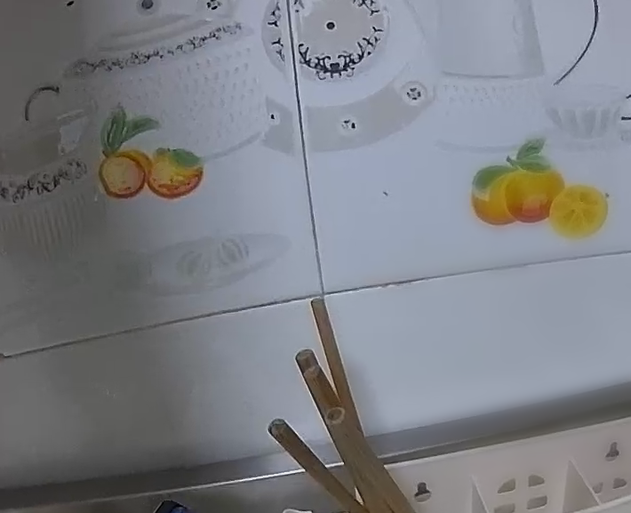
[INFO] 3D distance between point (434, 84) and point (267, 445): 26 cm
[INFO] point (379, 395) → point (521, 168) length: 18 cm
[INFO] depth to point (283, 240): 34 cm
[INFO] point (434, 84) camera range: 32 cm
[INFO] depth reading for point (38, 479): 37 cm
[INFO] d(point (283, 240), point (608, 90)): 23 cm
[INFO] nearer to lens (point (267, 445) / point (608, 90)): Point (608, 90)
